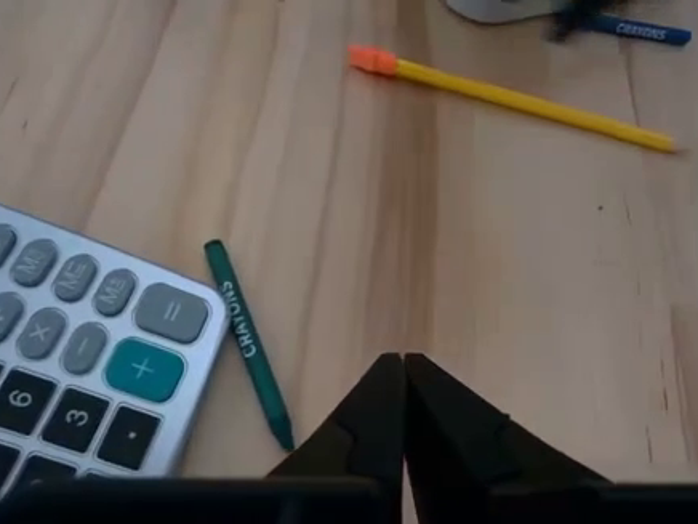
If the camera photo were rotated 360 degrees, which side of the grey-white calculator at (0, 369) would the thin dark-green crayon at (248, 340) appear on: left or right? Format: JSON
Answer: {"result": "right"}
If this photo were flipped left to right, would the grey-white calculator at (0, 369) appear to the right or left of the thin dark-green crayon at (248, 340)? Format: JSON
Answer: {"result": "right"}
